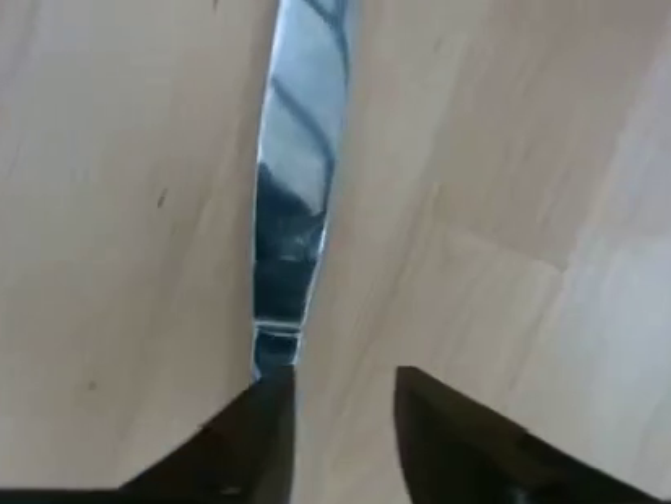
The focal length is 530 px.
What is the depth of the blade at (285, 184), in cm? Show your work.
Real size ≈ 1.8 cm
Edge pixels: (257, 180), (331, 192)
Size in pixels = √((331 − 257)² + (192 − 180)²) = 75 px
Depth = focal length × real size / size in pixels = 530 × 1.8 / 75 = 12.7 cm
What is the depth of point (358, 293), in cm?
13.1
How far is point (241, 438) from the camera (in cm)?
7.3
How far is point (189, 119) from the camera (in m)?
0.119
